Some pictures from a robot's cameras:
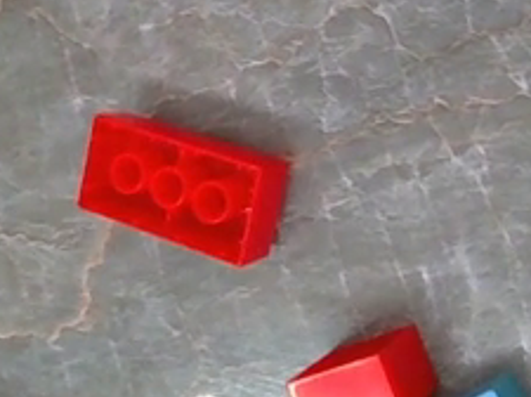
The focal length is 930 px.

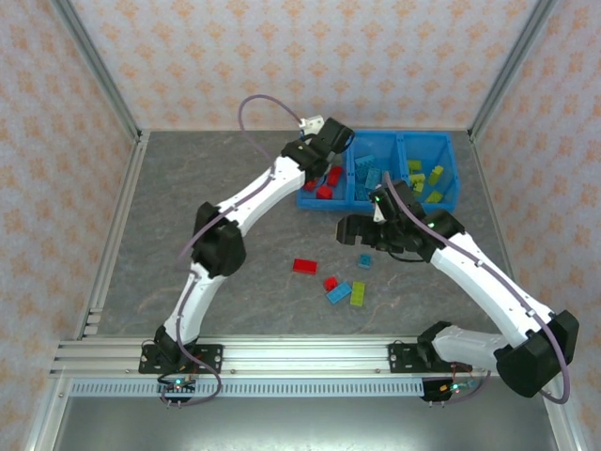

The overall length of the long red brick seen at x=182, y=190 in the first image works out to 2.7 inches.
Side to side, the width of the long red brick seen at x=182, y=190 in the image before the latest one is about 1.4 inches.
